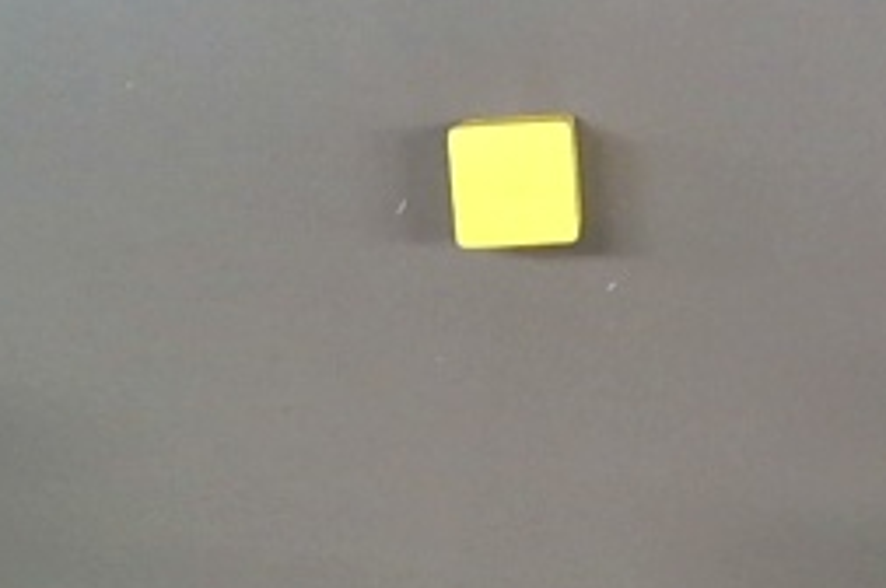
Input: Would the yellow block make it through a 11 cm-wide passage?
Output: Yes
